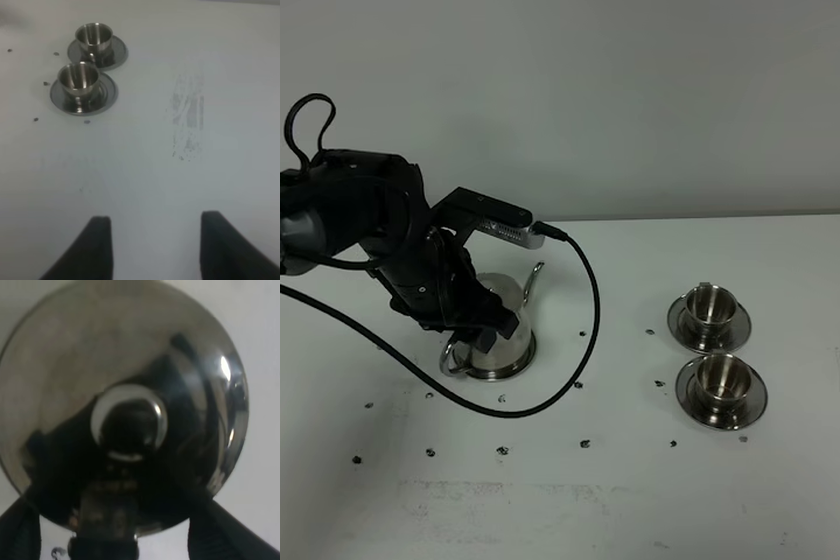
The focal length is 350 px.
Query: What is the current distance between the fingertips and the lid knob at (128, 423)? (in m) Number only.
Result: 0.043
